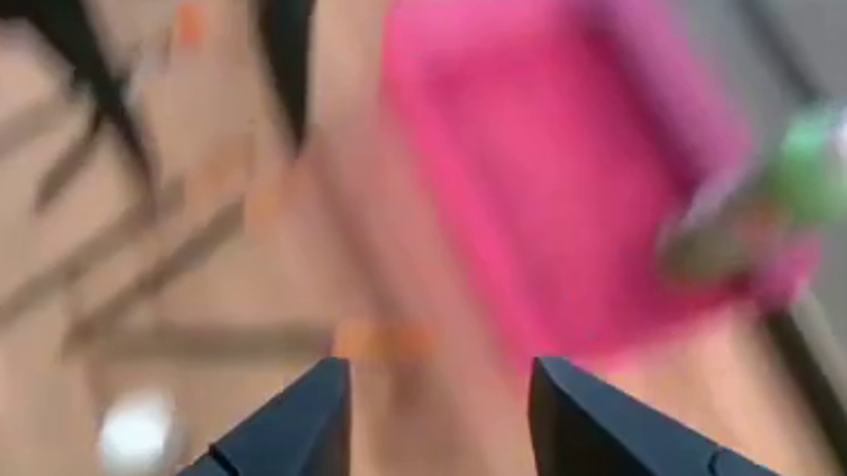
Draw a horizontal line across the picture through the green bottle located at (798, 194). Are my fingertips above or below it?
Below.
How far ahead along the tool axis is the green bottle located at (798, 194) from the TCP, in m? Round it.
0.25 m.
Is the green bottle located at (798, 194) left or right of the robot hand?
Right.
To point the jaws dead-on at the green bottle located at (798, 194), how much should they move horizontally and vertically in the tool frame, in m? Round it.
0.19 m right, then 0.04 m down.
